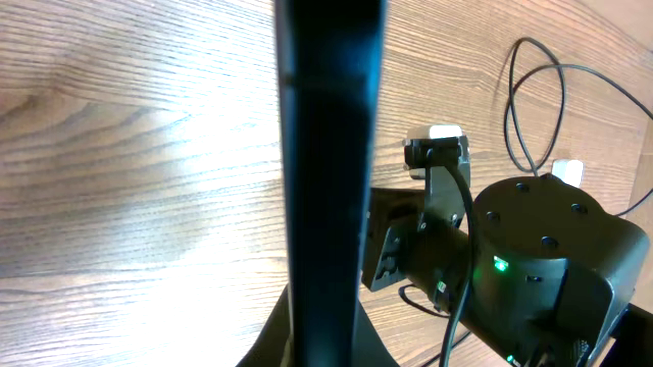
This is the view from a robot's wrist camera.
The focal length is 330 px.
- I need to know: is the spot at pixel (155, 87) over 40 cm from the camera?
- No
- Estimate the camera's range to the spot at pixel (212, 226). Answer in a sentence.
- Along the camera's viewing axis, the spot at pixel (212, 226) is 28.3 cm out.
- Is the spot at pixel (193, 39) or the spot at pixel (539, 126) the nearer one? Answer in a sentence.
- Comparing the spot at pixel (193, 39) and the spot at pixel (539, 126), the smaller distance from the camera belongs to the spot at pixel (193, 39).
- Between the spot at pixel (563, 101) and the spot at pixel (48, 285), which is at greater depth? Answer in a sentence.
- Of the spot at pixel (563, 101) and the spot at pixel (48, 285), the more distant from the viewpoint is the spot at pixel (563, 101).
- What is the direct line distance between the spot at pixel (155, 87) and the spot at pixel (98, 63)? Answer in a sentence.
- Between the spot at pixel (155, 87) and the spot at pixel (98, 63), the distance is 3.7 cm.
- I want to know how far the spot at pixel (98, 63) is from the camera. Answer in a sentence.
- The distance between the lens and the spot at pixel (98, 63) is 22.4 cm.
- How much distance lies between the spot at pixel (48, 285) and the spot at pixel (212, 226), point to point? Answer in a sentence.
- Measured in 3D, the distance from the spot at pixel (48, 285) to the spot at pixel (212, 226) is 11.6 cm.
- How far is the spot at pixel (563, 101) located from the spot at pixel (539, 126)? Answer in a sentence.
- The segment joining the spot at pixel (563, 101) and the spot at pixel (539, 126) has a length of 7.8 cm.
